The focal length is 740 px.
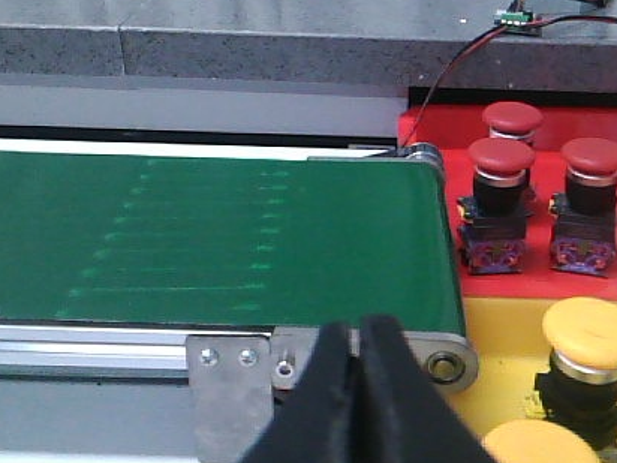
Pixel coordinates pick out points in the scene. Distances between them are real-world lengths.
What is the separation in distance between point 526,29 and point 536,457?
387mm

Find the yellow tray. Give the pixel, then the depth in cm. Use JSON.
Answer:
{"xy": [514, 319], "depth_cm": 37.3}

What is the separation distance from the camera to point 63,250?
0.344m

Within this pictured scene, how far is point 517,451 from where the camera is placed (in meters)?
0.234

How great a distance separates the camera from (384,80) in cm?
55.4

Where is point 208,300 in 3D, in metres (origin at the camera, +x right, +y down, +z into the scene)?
(-0.041, 0.028, 0.310)

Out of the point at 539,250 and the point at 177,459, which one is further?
the point at 539,250

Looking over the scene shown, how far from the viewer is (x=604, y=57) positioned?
52.9cm

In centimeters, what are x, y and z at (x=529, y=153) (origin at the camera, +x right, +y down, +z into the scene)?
(12.4, -4.3, 40.5)

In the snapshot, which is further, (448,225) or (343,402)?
(448,225)

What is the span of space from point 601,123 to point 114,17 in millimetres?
392

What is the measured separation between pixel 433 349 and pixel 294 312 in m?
0.058

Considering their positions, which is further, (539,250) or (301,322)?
(539,250)

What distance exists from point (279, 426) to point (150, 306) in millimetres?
230

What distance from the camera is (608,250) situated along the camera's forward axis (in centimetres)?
42.4

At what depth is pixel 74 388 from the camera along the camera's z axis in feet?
1.204

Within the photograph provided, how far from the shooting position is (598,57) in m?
0.529

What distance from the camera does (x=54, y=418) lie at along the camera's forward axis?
35.2 cm
